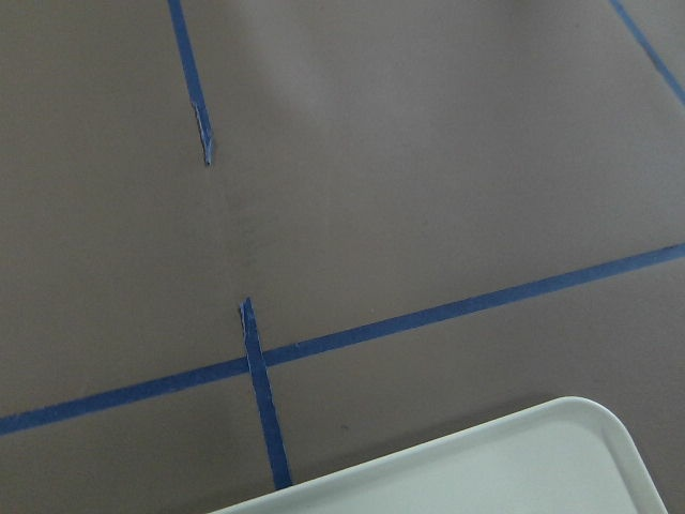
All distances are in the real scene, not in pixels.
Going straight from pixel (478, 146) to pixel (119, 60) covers 27.9 cm.
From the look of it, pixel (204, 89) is 37.2 cm from the camera.
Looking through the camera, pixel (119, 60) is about 37.5 cm away.
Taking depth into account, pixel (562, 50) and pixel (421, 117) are 15.2 cm apart.
